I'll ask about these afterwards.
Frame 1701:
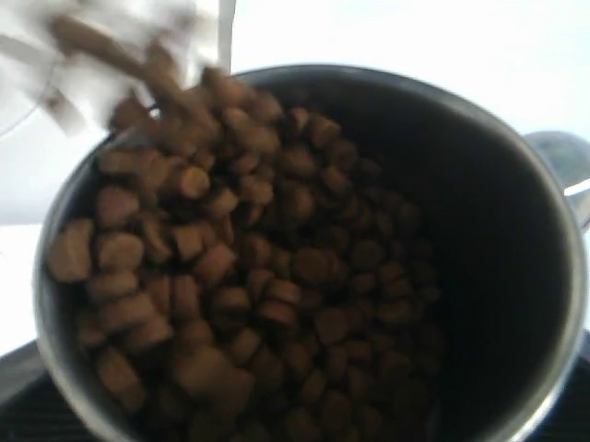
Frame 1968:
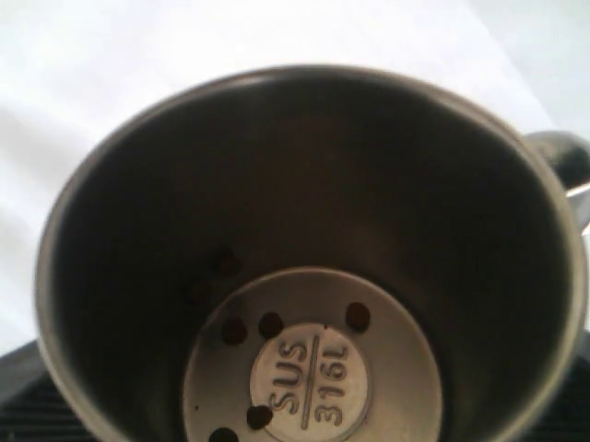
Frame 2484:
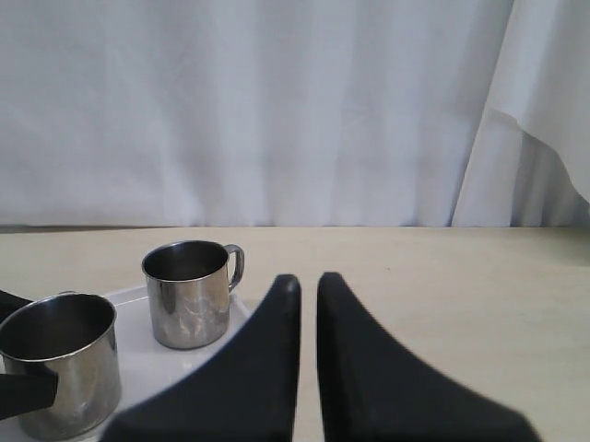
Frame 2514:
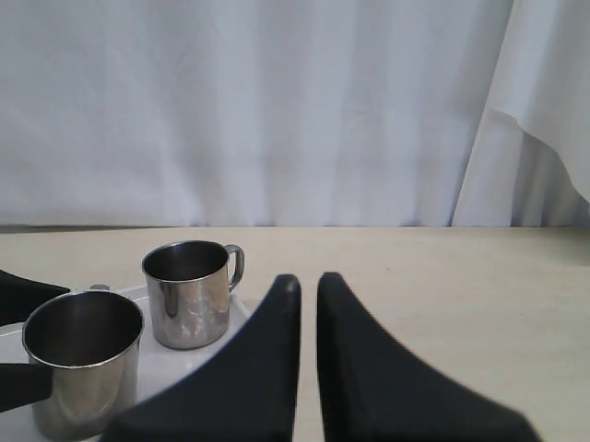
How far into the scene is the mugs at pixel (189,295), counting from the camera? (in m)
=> approximately 0.42 m
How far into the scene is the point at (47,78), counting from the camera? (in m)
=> approximately 0.60 m
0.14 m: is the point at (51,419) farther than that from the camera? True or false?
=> true
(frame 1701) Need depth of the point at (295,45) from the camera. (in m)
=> approximately 0.35 m
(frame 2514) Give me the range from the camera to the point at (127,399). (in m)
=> approximately 0.34 m
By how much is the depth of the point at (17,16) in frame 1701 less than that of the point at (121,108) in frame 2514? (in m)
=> 0.39 m
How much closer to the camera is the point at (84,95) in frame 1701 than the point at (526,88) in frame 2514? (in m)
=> 0.38 m
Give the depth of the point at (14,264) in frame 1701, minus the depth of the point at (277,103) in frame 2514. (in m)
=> -0.37 m
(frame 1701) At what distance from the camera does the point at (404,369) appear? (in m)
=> approximately 0.07 m
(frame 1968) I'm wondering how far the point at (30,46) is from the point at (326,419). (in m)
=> approximately 0.38 m
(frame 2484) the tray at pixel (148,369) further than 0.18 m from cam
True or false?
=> true
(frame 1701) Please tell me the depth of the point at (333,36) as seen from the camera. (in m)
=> approximately 0.34 m
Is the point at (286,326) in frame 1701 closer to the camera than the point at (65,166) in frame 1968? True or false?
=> true
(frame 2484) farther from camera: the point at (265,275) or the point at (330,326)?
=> the point at (265,275)
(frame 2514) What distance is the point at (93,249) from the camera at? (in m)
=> approximately 0.64 m
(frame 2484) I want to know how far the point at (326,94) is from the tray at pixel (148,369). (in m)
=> approximately 0.43 m
